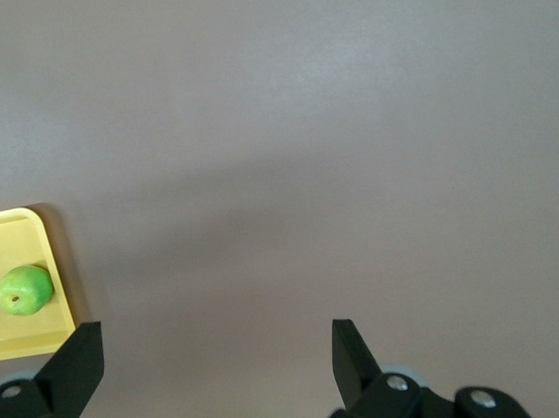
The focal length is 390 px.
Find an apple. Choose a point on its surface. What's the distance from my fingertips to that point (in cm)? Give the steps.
Where the fingertips would meet: at (217, 327), depth ~ 16.4 cm
Apple: at (24, 290), depth ~ 61.4 cm
Ahead = object depth - fingertip depth = 61.4 - 16.4 = 45.0 cm
Right of the fingertips ~ -33.6 cm
Down from the fingertips ~ 10.7 cm
Straight-line distance = sqrt(ahead**2 + right**2 + down**2) = sqrt(45.0**2 + (-33.6)**2 + 10.7**2) = 57.2 cm
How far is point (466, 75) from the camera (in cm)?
56.5
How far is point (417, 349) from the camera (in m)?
0.648
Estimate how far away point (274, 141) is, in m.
0.609
